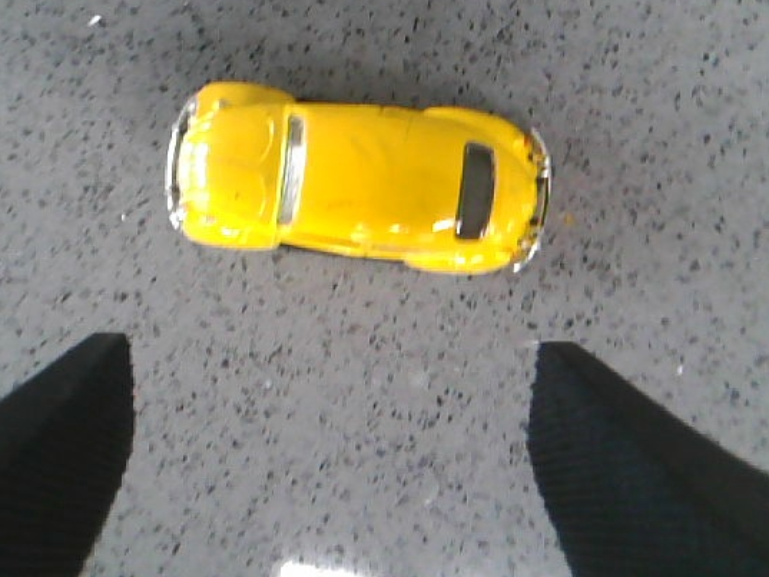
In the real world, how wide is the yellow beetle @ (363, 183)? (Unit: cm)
Around 4.1 cm
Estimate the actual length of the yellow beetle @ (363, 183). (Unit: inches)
Around 4.3 in
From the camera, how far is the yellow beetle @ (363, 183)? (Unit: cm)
Around 18.3 cm
